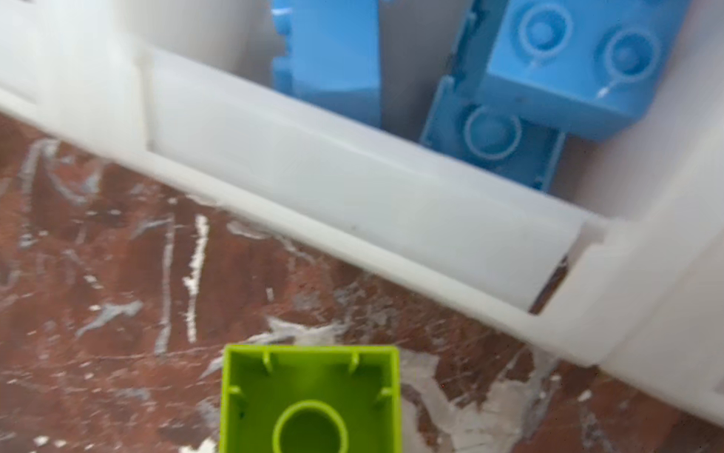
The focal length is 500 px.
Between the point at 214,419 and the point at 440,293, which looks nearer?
the point at 440,293

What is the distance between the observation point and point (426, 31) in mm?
152

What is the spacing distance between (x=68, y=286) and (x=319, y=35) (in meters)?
0.101

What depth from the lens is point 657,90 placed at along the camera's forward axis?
108 mm

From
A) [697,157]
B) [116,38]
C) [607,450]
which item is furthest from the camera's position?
[607,450]

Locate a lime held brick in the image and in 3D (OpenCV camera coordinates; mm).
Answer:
(308, 451), at (-10, 37, 82)

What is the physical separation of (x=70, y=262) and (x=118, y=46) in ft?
0.242

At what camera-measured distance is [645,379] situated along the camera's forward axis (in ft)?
0.321

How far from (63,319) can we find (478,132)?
129mm

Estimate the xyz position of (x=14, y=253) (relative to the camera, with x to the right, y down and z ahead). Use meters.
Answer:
(-0.110, 0.008, 0.147)

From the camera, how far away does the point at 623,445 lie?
0.414ft

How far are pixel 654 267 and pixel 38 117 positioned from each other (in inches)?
5.30

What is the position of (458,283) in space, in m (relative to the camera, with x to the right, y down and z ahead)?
(0.019, 0.011, 0.103)

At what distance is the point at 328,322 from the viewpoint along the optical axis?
0.137m

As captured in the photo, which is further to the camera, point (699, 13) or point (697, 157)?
point (699, 13)

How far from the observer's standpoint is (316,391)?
0.089 metres

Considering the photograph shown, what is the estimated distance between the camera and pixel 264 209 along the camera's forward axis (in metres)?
0.110

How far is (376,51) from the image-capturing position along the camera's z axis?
11.6 centimetres
